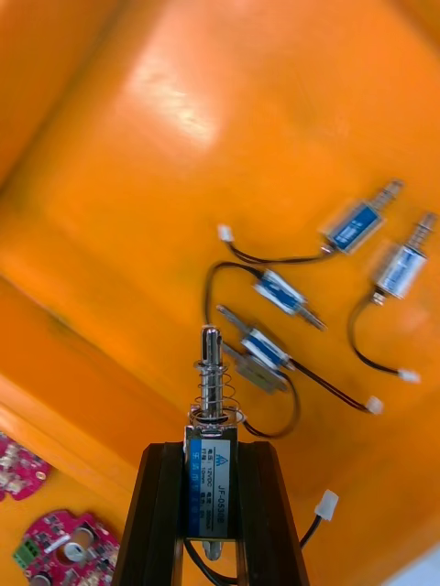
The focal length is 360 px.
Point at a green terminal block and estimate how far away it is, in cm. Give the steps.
Position in the image: (27, 550)
Edges: (19, 547), (33, 560)
Size in the image = √((33 − 19)² + (560 − 547)²) = 19 px
Real size ≈ 1.6 cm
Depth = focal length × real size / size in the image = 360 × 1.6 / 19 = 30.3 cm
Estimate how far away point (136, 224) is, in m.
0.224
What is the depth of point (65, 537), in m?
0.285
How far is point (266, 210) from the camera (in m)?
0.218
